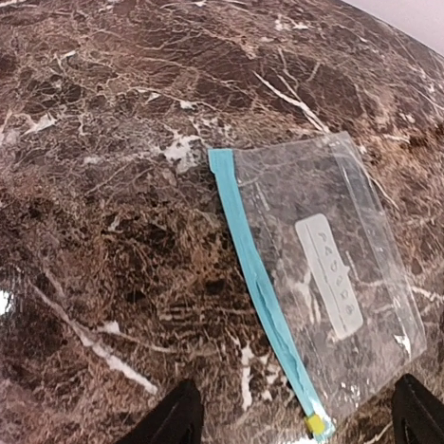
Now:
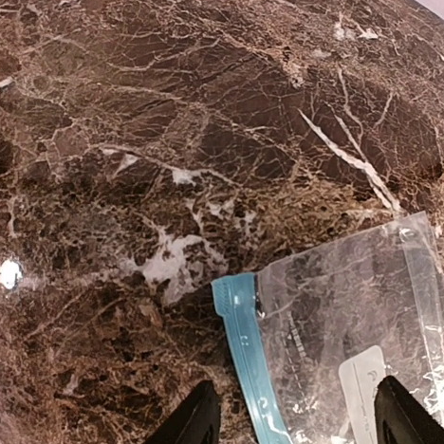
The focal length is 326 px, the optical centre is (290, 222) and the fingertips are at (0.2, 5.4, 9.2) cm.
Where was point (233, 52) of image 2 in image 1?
[210, 40]
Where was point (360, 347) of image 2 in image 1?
[310, 214]
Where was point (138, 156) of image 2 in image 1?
[159, 93]
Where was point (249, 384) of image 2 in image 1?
[234, 224]
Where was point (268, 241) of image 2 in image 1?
[240, 141]
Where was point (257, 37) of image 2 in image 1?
[224, 31]
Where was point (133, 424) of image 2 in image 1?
[154, 252]
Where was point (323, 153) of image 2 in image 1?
[271, 95]
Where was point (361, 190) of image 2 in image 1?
[299, 118]
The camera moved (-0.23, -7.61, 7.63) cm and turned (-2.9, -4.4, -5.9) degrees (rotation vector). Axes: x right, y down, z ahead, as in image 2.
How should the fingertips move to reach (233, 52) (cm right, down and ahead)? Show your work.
Same point in image 1: (210, 40)
Lens distortion: too large to triangulate
Depth by eye ~ 14.4 cm
Right of the camera ~ -2.8 cm
Down from the camera ~ -8.4 cm
Offset = (right, down, depth) - fingertips = (-2.8, -8.4, 14.4) - (0.2, 5.4, 9.2) = (-3.0, -13.8, 5.2) cm
Would the fingertips close on that exact spot? no
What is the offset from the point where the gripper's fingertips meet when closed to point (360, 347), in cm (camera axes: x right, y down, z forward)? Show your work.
Same point in image 1: (310, 214)
Lens distortion: noticeable, but triangulation still works here
Without the rotation = (310, 214) rotated by (2.9, 4.4, 5.9) degrees = (337, 201)
Shift in y = 201 - 347 = -146 px
Pixels from centre = 201 - 222 = -21 px
Depth = (focal length * move down - pixels from centre * move ahead) / shift = (326 * (-7.61) - (-21) * 7.63) / (-146) = (-2480.86 - (-160.23)) / (-146) = -2320.63 / (-146) = 15.9 cm
Right of the camera ~ 3.7 cm
Down from the camera ~ 6.5 cm
Offset = (right, down, depth) - fingertips = (3.7, 6.5, 15.9) - (0.2, 5.4, 9.2) = (3.5, 1.1, 6.7) cm
Would the fingertips close on that exact spot? no
